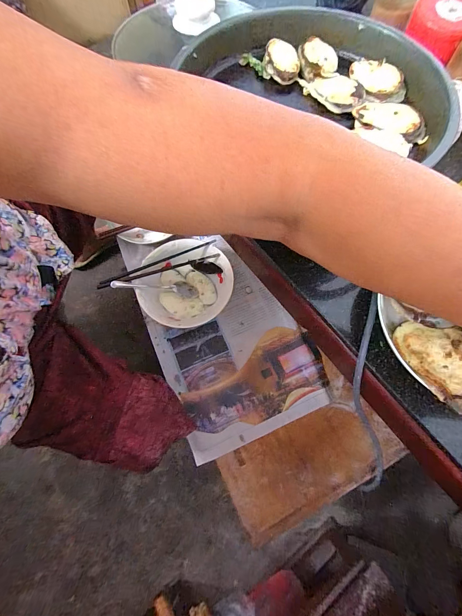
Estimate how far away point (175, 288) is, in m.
0.531
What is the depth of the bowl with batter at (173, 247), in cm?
56.4
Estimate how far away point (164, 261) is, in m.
0.535
